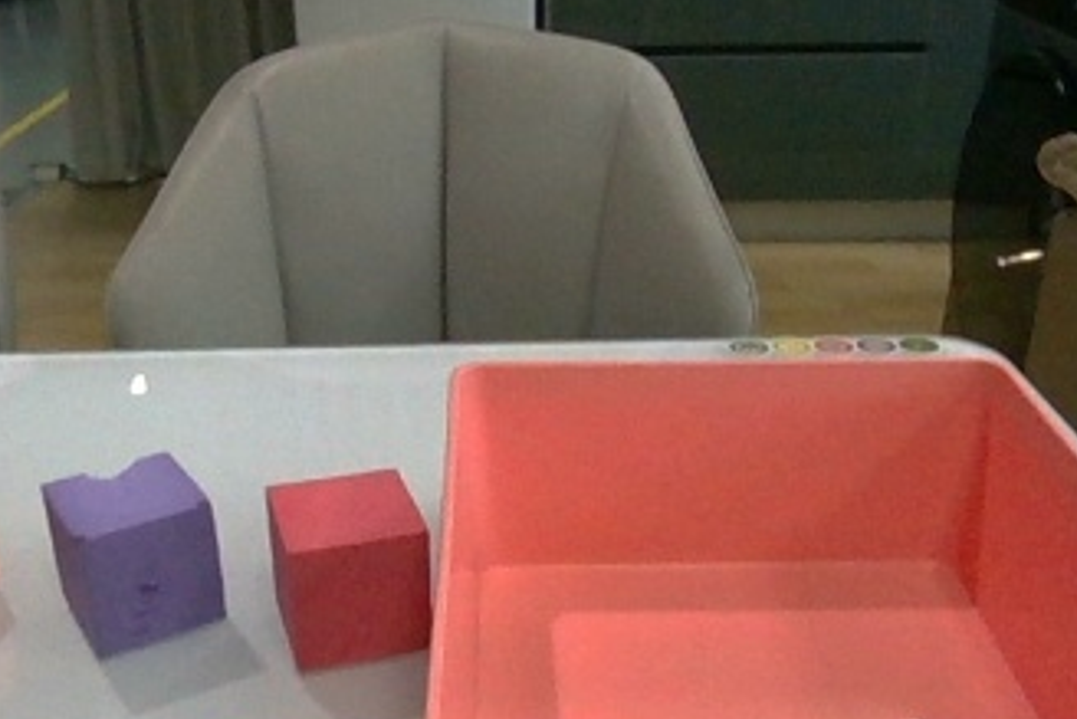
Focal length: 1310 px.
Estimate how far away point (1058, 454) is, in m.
0.511
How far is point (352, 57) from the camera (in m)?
1.035
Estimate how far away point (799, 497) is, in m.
0.603
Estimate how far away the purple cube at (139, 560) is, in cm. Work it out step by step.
Physical size ≈ 7.4 cm
Edges: (117, 478), (161, 640)
Size in pixels = √((161 − 117)² + (640 − 478)²) = 168 px
Depth = focal length × physical size ÷ size in pixels = 1310 × 7.4 ÷ 168 = 57.7 cm
